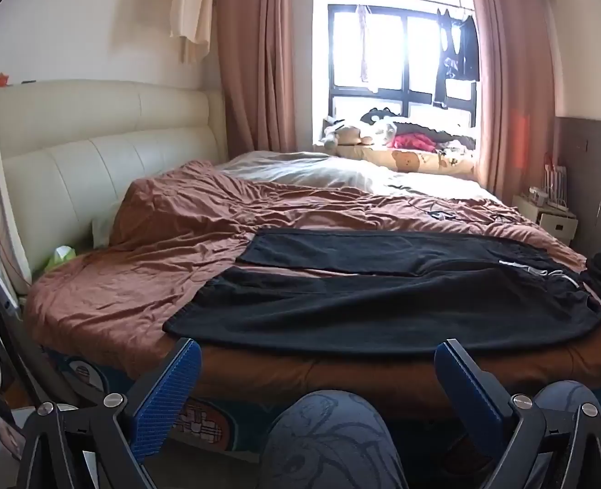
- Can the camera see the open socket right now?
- no
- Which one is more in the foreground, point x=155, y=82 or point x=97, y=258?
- point x=97, y=258
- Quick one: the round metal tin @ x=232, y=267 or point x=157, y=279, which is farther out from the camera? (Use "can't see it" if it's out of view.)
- can't see it
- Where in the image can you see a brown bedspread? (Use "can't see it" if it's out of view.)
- x=153, y=261
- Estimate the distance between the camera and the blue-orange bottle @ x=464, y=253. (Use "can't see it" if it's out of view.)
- can't see it
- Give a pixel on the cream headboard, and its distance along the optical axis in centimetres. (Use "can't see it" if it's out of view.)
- x=98, y=142, 81.7 cm
